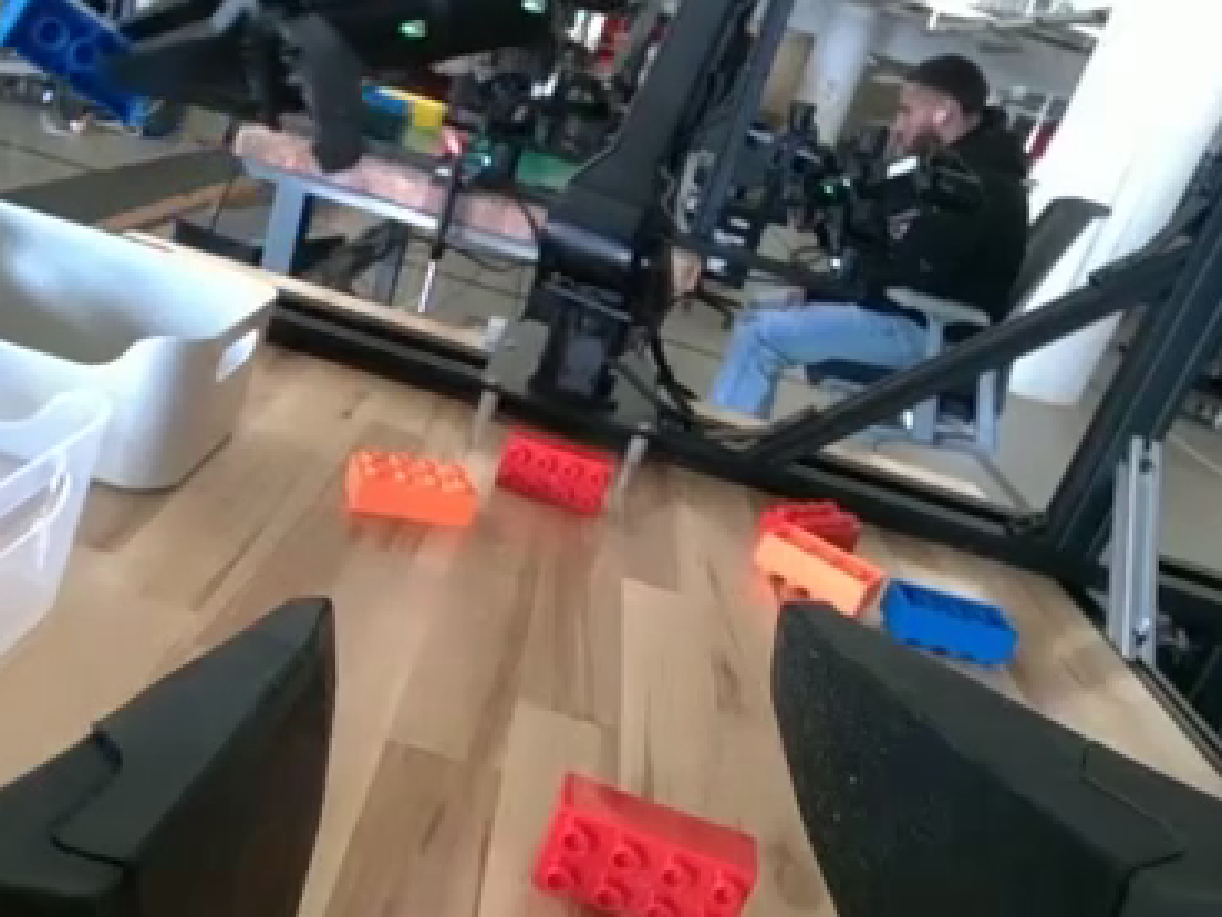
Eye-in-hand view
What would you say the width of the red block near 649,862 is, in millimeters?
33 mm.
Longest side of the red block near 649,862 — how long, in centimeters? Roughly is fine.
6 cm.
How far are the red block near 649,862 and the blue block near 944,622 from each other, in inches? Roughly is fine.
12 in.
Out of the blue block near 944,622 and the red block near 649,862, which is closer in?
The red block.
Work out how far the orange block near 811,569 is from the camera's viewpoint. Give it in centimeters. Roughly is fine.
59 cm.
